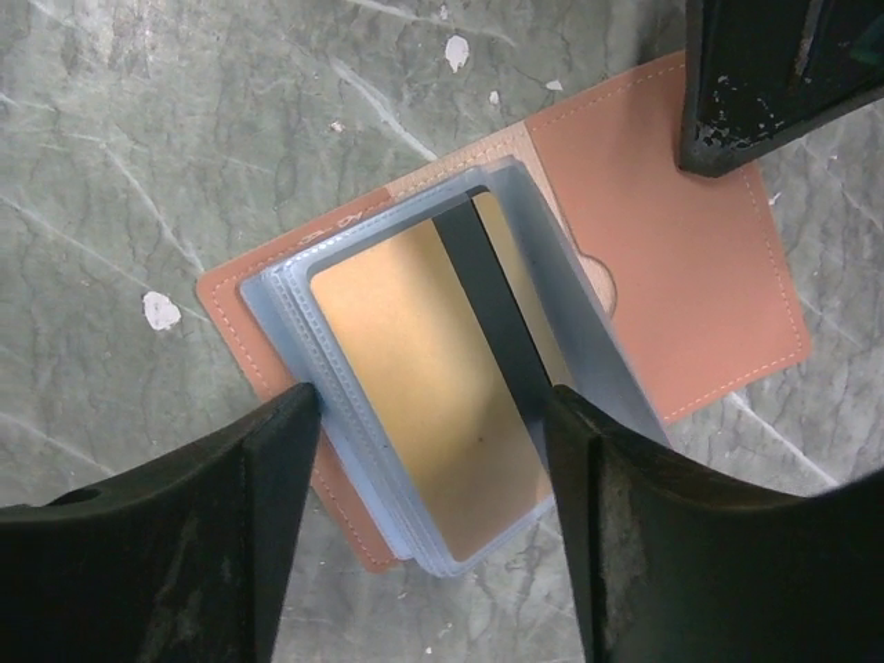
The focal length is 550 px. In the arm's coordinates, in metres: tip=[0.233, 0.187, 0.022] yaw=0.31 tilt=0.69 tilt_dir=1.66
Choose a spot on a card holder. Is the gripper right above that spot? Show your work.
Card holder: pixel (691, 276)
Where the gripper would land: (441, 388)
Error right in the picture: about 0.080 m
Error up in the picture: about 0.028 m
Picture right, in the arm's axes = (cos(yaw), sin(yaw)) = (cos(0.31), sin(0.31)) = (0.952, 0.305)
Picture up, in the arm's axes = (-sin(yaw), cos(yaw)) = (-0.305, 0.952)
Move = error right * picture right + error up * picture up = 0.080 * (0.952, 0.305) + 0.028 * (-0.305, 0.952) = (0.068, 0.051) m
New position = tip + move = (0.233, 0.187) + (0.068, 0.051) = (0.301, 0.238) m
Length of the move = sqrt(0.068^2 + 0.051^2) = 0.085 m
Lined up (within 0.02 m)? 0.085 >= 0.02, so no
